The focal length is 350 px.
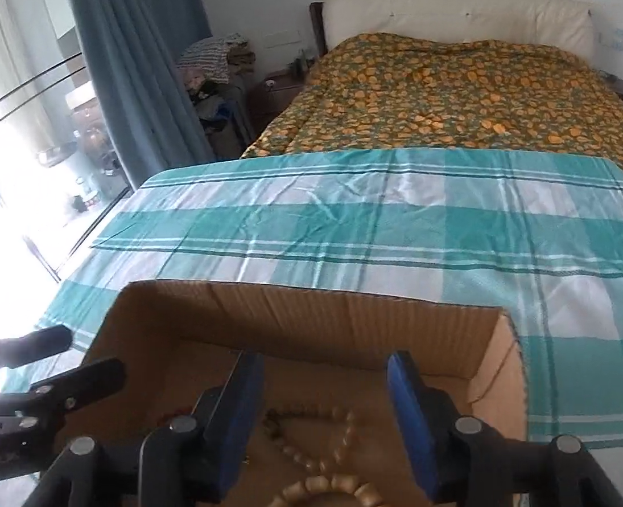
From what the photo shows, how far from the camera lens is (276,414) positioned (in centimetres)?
24.7

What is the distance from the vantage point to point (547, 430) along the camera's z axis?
0.19 meters

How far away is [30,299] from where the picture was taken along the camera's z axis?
4.833ft

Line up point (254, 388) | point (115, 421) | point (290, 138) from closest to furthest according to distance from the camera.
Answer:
point (254, 388)
point (115, 421)
point (290, 138)

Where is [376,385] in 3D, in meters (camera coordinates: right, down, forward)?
(0.049, 0.100, 0.248)

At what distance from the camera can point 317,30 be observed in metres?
1.87

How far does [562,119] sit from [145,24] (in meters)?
1.96

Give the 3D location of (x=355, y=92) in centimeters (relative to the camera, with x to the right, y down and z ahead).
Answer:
(21.0, -78.2, 156.4)

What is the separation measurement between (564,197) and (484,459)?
0.42 m

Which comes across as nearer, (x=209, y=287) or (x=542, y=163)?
(x=209, y=287)

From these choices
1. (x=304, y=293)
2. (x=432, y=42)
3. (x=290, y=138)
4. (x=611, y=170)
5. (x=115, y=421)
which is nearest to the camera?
(x=304, y=293)

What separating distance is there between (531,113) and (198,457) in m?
1.54

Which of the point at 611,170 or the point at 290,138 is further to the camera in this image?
the point at 290,138

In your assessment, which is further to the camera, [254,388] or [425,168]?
[425,168]

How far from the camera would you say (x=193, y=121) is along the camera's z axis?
1.75 m

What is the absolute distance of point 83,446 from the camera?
6.4 centimetres

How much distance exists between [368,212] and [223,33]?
2.39 m

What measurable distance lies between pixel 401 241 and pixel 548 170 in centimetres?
26.4

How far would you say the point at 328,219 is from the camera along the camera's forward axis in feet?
1.38

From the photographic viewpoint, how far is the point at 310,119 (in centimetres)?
144.6

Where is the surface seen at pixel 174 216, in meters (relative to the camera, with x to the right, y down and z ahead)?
(-0.215, -0.058, 0.518)

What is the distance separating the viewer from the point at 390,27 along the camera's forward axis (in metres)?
1.66

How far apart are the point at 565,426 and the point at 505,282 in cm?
14.8
